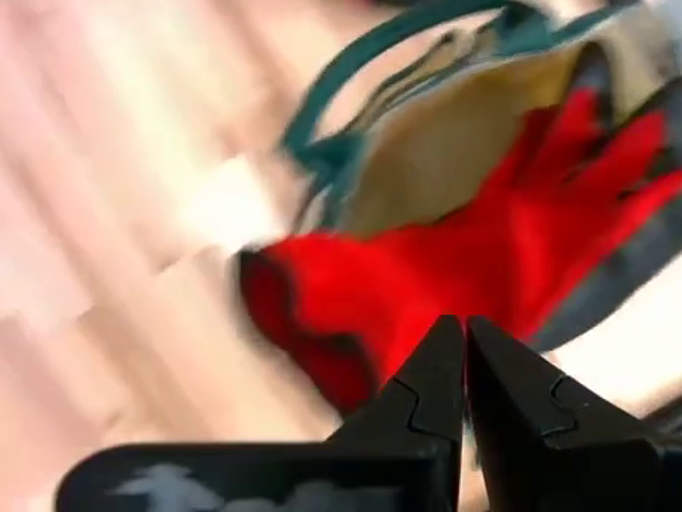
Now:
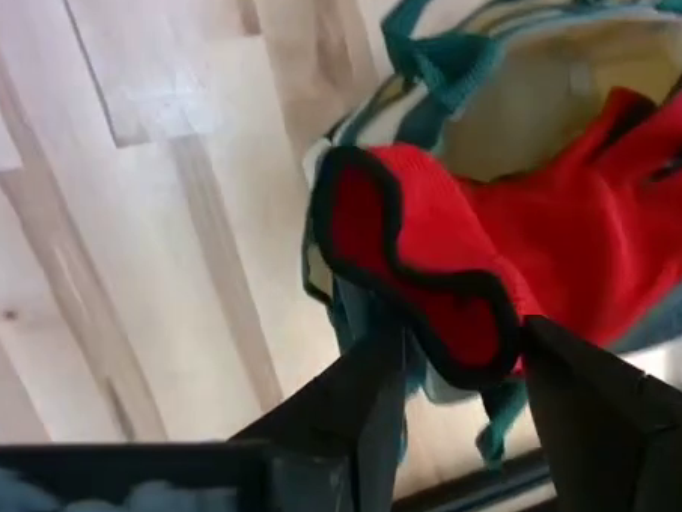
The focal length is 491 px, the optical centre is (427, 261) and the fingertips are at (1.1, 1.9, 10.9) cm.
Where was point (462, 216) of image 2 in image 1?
[373, 272]
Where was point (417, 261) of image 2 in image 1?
[315, 323]
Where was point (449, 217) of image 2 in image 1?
[353, 279]
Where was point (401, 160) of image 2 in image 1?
[295, 249]
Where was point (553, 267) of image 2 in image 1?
[476, 290]
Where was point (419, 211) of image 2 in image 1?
[314, 285]
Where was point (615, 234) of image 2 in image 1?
[524, 246]
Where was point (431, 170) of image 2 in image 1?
[330, 247]
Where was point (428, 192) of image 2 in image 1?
[327, 266]
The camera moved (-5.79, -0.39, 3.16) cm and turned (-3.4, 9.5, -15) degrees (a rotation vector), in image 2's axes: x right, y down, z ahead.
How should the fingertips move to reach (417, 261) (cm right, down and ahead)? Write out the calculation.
Same point in image 1: (315, 323)
Lens distortion: small
With the camera's turn undone = (315, 323) rotated by (3.4, -9.5, 15) degrees = (217, 253)
Shift in x = 217 - 417 = -200 px
Pixels from centre = 217 - 427 = -210 px
Depth = (focal length * move right - pixels from centre * move ahead) / shift = (491 * (-5.79) - (-210) * 3.16) / (-200) = (-2842.89 - (-663.6)) / (-200) = -2179.29 / (-200) = 10.9 cm
Right of the camera = (x - centre x) * depth / focal length = (417 - 427) * 10.9 / 491 = -0.2 cm
Down from the camera = (y - centre y) * depth / focal length = (261 - 261) * 10.9 / 491 = 0.0 cm
Offset = (right, down, depth) - fingertips = (-0.2, 0.0, 10.9) - (1.1, 1.9, 10.9) = (-1.3, -1.9, 0.0) cm
Between the fingers? maybe
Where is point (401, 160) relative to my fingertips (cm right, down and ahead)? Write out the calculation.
Same point in image 1: (295, 249)
Lens distortion: small
With the camera's turn undone = (295, 249) rotated by (3.4, -9.5, 15) degrees = (215, 171)
Shift in x = 215 - 401 = -186 px
Pixels from centre = 215 - 427 = -212 px
Depth = (focal length * move right - pixels from centre * move ahead) / shift = (491 * (-5.79) - (-212) * 3.16) / (-186) = (-2842.89 - (-669.92)) / (-186) = -2172.97 / (-186) = 11.7 cm
Right of the camera = (x - centre x) * depth / focal length = (401 - 427) * 11.7 / 491 = -0.6 cm
Down from the camera = (y - centre y) * depth / focal length = (160 - 261) * 11.7 / 491 = -2.4 cm
Offset = (right, down, depth) - fingertips = (-0.6, -2.4, 11.7) - (1.1, 1.9, 10.9) = (-1.7, -4.3, 0.8) cm
Between the fingers? no
